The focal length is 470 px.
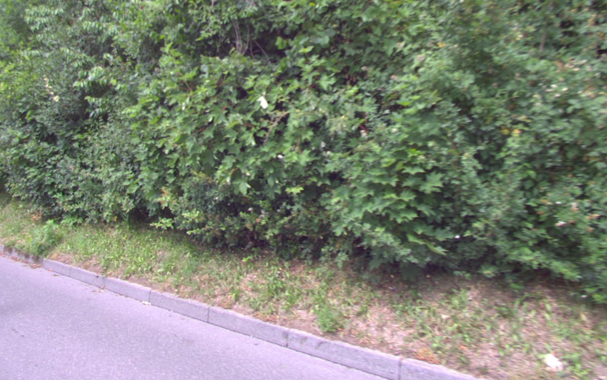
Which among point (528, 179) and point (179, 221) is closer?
point (528, 179)

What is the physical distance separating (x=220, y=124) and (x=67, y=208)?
14.6 ft

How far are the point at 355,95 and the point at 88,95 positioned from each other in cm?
576

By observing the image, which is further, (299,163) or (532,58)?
(299,163)

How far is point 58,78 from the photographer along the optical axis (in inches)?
300

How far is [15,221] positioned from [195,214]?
5992 millimetres

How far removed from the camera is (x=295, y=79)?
4.64 meters

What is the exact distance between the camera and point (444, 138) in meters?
3.32

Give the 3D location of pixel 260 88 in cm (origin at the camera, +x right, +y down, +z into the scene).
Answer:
(-46, -103, 484)

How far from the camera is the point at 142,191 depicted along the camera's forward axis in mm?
6201

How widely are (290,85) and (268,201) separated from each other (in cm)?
120

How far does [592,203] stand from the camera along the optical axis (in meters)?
3.41

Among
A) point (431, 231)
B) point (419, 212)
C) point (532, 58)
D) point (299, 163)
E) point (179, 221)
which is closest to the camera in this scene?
point (532, 58)

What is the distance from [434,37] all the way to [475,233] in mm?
1665

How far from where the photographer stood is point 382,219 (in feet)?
12.5

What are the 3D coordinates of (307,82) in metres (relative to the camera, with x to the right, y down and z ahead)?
(0.03, -0.94, 4.17)

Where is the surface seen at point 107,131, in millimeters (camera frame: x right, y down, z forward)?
(-2727, -780, 6175)

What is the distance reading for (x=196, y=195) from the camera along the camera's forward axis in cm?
546

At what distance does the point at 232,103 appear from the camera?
4683 millimetres

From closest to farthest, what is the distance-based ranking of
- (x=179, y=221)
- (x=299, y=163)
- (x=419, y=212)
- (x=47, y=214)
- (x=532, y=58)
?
1. (x=532, y=58)
2. (x=419, y=212)
3. (x=299, y=163)
4. (x=179, y=221)
5. (x=47, y=214)

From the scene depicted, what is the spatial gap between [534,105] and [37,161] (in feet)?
25.1

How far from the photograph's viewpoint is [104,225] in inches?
291

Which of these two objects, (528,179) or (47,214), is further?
(47,214)
